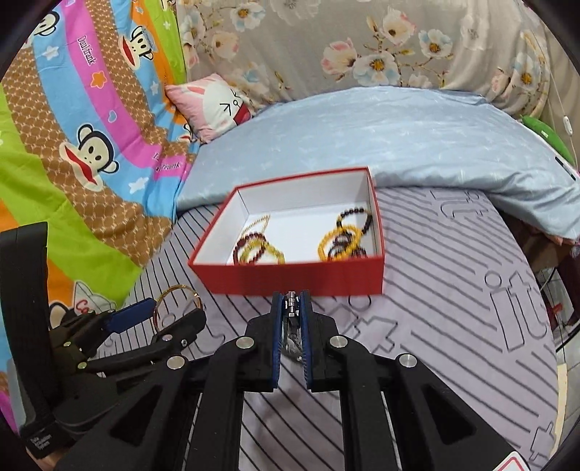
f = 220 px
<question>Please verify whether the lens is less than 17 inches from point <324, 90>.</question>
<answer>No</answer>
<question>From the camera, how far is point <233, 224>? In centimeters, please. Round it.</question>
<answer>About 37 centimeters</answer>
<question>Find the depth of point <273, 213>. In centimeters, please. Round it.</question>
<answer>About 40 centimeters</answer>
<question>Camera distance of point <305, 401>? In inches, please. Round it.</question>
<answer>About 7 inches</answer>
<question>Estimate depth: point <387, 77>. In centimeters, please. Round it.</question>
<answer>About 77 centimeters</answer>
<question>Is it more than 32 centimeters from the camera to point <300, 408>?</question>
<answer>No</answer>
